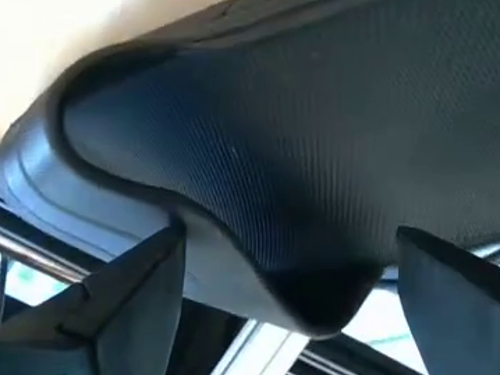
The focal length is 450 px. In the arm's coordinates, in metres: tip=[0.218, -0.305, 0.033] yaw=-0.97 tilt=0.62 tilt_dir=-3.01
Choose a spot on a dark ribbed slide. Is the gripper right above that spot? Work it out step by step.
Dark ribbed slide: at (393, 137)
Spot straight below the gripper: (320, 175)
Error right in the image: about 0.015 m
Error up in the image: about 0.016 m
Image right, in the arm's axes = (cos(yaw), sin(yaw)) = (cos(-0.97), sin(-0.97)) = (0.565, -0.825)
Image up, in the arm's axes = (-sin(yaw), cos(yaw)) = (0.825, 0.565)
Move = error right * image right + error up * image up = 0.015 * (0.565, -0.825) + 0.016 * (0.825, 0.565) = (0.022, -0.003) m
Goal = tip + move = (0.218, -0.305) + (0.022, -0.003) = (0.240, -0.308) m
Length of the move = sqrt(0.022^2 + (-0.003)^2) = 0.022 m
Lined up (within 0.02 m)? 0.022 >= 0.02, so no
